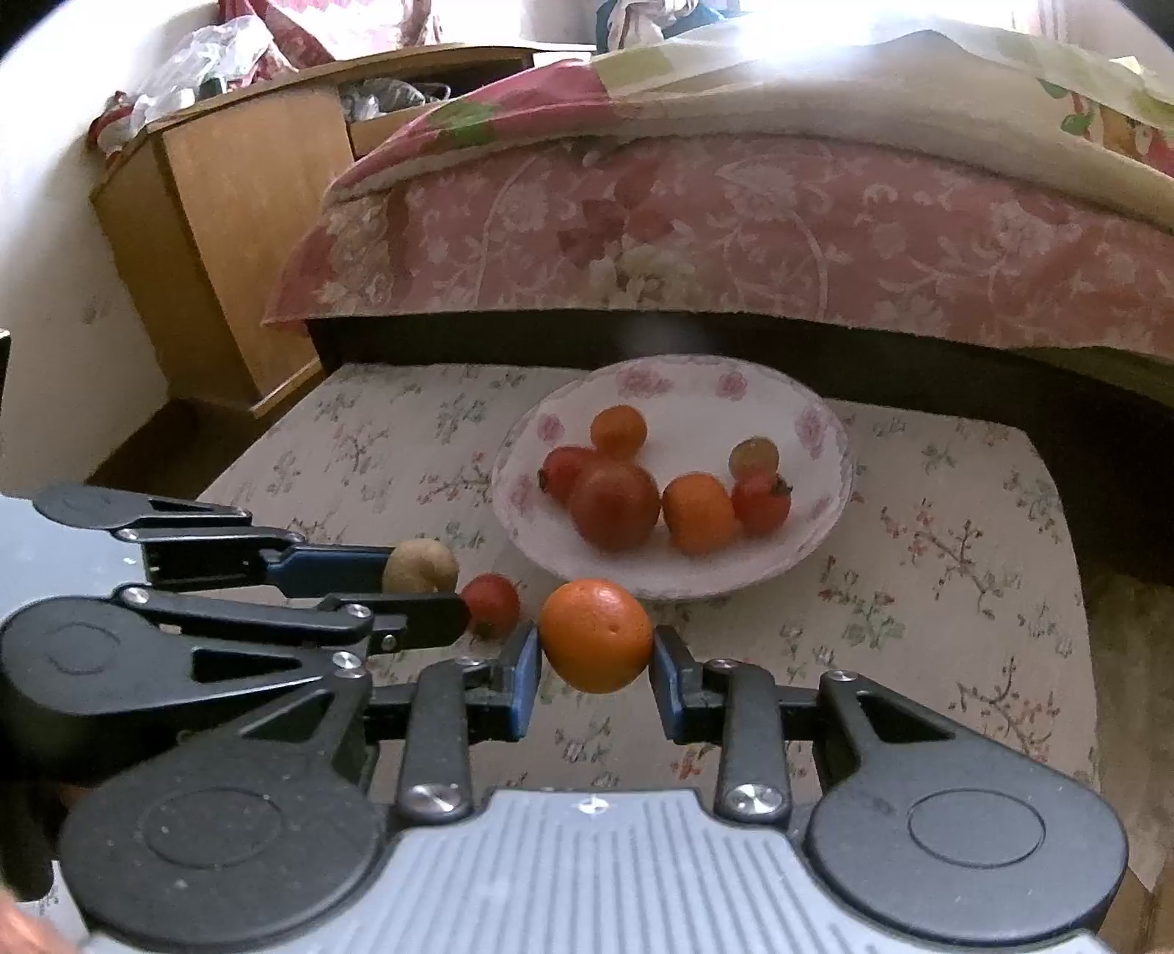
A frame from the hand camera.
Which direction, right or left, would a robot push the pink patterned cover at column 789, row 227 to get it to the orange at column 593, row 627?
left
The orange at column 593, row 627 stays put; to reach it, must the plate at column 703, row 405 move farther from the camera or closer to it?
closer
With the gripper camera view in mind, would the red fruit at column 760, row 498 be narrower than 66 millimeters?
yes
